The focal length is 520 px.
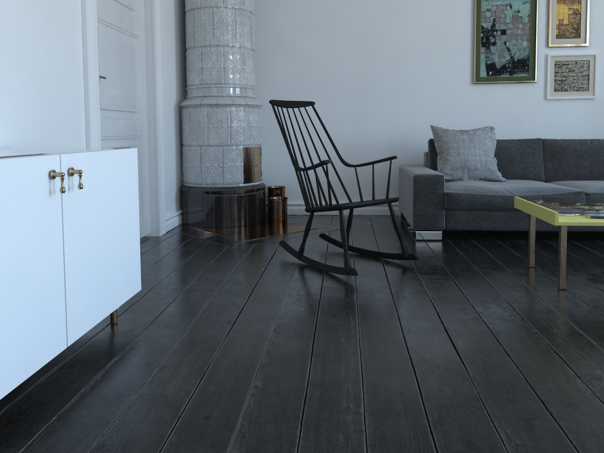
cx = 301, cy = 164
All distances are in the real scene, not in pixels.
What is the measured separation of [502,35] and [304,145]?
207cm

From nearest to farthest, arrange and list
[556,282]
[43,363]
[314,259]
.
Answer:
[43,363] < [556,282] < [314,259]

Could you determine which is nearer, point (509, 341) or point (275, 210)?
point (509, 341)

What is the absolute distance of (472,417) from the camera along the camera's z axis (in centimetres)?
144

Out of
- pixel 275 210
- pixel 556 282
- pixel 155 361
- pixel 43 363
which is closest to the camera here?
pixel 43 363

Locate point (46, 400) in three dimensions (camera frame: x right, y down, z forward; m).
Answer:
(-0.76, 0.70, 1.55)

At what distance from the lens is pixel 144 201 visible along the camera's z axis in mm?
3867

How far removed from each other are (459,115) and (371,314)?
2991mm

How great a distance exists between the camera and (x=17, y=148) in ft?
11.0

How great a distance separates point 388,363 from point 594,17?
13.7 ft

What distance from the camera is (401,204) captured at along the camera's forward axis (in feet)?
14.6

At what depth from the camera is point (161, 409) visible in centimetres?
150

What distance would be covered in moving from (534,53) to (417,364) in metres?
3.77

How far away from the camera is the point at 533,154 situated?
14.3 ft

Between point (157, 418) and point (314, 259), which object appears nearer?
point (157, 418)

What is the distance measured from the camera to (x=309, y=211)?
3.06m

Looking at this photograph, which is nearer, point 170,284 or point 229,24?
point 170,284

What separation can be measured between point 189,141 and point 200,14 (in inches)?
41.8

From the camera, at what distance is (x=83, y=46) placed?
286 centimetres

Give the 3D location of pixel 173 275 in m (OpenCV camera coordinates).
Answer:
(-0.72, 0.62, 2.88)

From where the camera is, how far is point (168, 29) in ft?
14.0

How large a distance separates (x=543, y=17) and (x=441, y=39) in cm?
91

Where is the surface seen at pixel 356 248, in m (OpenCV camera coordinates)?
(0.35, 0.54, 3.36)
